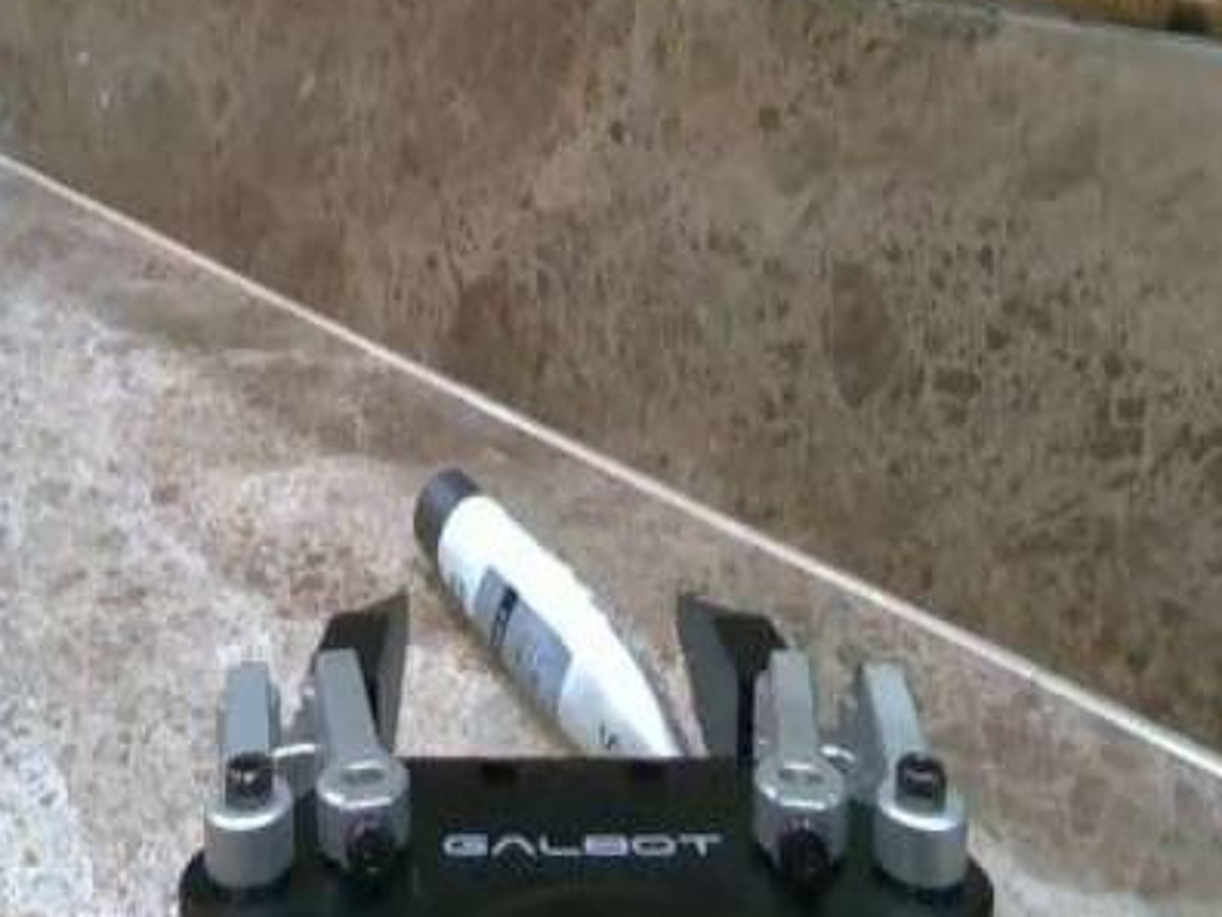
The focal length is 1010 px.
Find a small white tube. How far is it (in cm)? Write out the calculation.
Pixel: (526, 600)
Edge pixels: (501, 660), (587, 590)
Size in pixels = √((587 - 501)² + (660 - 590)²) = 111 px
Physical size ≈ 2.8 cm
Distance from the camera = focal length × physical size / size in pixels = 1010 × 2.8 / 111 = 25.5 cm
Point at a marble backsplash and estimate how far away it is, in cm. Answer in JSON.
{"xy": [1075, 328], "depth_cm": 23.1}
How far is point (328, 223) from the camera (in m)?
0.387
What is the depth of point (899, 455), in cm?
26.5
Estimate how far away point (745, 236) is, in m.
0.278
